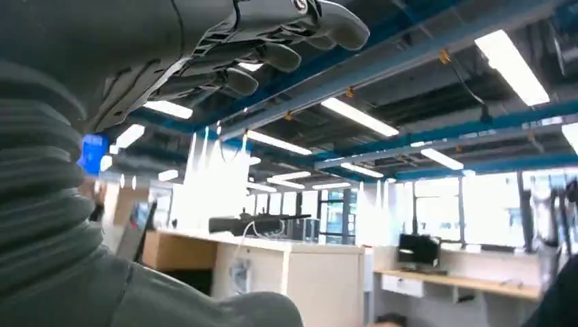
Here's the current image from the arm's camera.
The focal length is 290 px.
Prompt: Which is the more faraway one, point x=362, y=255 or point x=194, y=273?
Response: point x=194, y=273

Prompt: Which is the more faraway one, point x=252, y=285 or point x=298, y=292?
Response: point x=252, y=285

Prompt: What is the distance between point x=194, y=273 and point x=298, y=292, measured point to point? (in cm) Digits only.
Response: 74

Prompt: What's the camera's distance to point x=356, y=278? (in cm) Digits only.
Response: 57

